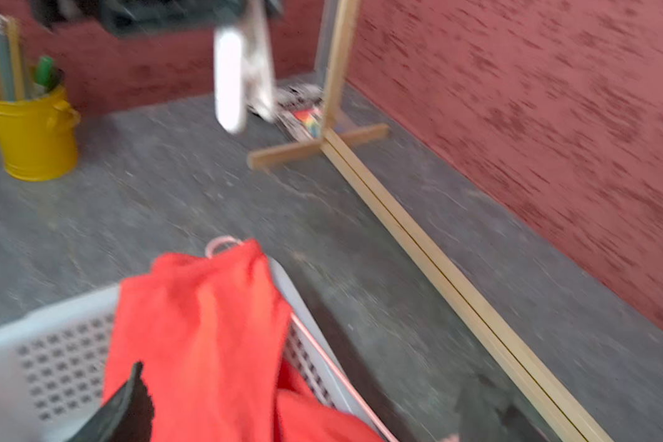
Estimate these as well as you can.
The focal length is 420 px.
remaining stroke from the fingertips to the white clothespin - 4.3 inches.
Fingers up or down in cam image for the white clothespin - Up.
sideways move to the white clothespin - Left 1.0 inches.
